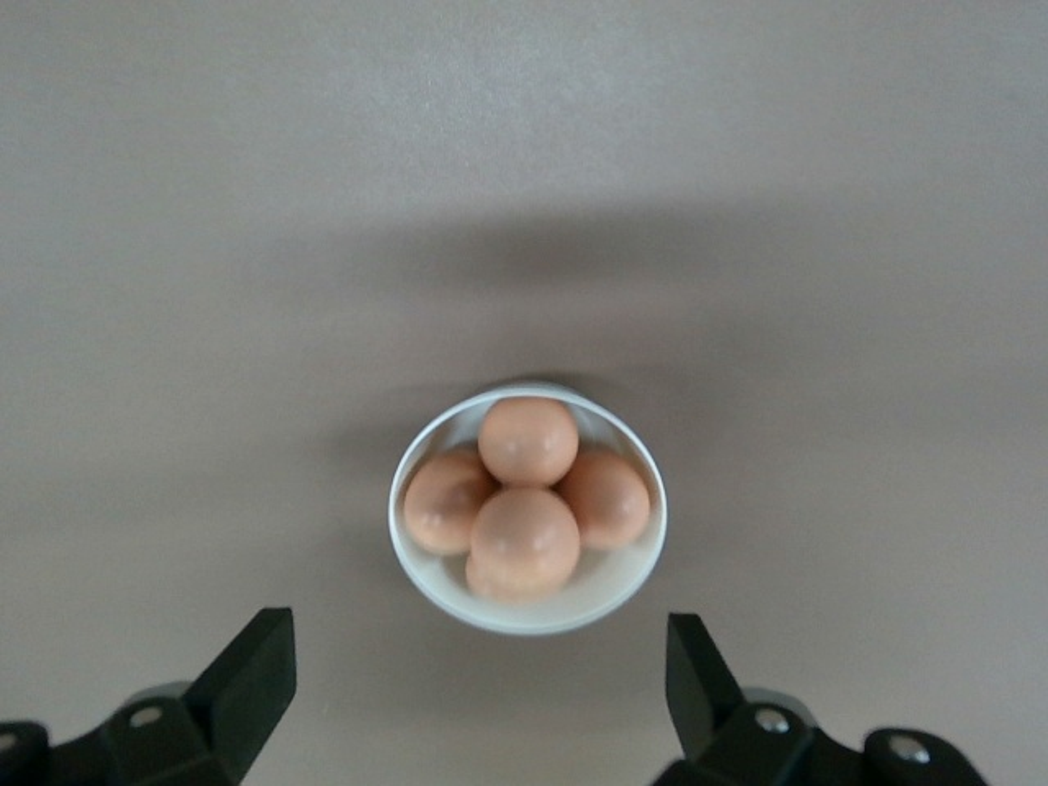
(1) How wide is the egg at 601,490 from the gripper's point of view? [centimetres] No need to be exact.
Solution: 3cm
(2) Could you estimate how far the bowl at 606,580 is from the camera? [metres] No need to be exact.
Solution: 0.29m
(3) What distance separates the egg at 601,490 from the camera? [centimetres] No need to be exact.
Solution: 27cm
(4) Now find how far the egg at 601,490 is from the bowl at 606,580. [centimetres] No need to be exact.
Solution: 5cm
